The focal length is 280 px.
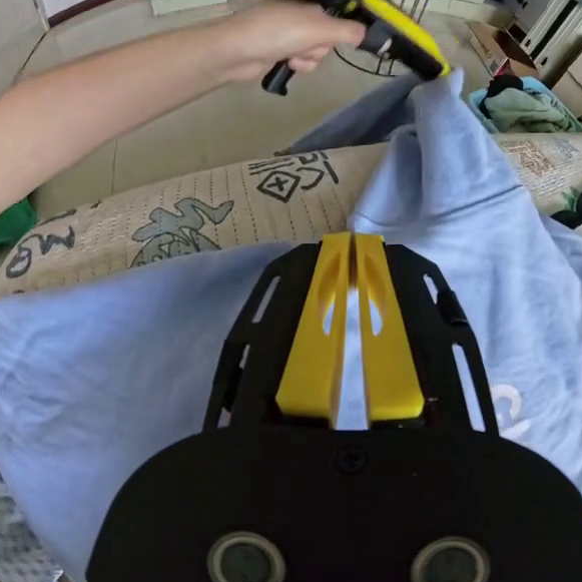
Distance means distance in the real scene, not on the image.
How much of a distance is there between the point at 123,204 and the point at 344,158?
0.195 m

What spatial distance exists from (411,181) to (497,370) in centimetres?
15.8

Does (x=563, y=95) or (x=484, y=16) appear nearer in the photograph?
(x=563, y=95)

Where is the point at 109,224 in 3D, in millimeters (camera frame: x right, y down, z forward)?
(-146, -45, 201)

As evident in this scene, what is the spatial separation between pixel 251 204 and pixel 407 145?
13.8 cm

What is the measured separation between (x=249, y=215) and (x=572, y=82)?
161.3cm

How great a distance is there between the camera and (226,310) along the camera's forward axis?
6.66 inches

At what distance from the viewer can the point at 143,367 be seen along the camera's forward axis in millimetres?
160

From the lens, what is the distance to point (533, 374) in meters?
0.160

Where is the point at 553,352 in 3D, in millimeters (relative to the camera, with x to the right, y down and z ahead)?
(205, 61, 161)

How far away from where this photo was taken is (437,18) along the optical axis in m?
0.994

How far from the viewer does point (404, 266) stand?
0.093 meters

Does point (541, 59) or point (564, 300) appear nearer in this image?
point (564, 300)

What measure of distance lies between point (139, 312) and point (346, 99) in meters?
1.010

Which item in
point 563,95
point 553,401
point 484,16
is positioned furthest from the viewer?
point 484,16

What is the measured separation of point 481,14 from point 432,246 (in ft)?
7.474

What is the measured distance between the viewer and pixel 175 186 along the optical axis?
0.218 metres

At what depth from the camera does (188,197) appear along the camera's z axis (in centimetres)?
21.1

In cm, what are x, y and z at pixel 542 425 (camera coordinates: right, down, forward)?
(18.7, 11.9, 15.3)

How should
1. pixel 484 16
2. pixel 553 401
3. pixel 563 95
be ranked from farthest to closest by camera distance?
1. pixel 484 16
2. pixel 563 95
3. pixel 553 401

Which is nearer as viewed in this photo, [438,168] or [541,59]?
[438,168]

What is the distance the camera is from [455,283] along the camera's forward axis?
17.1cm

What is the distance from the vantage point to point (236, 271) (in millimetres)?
174
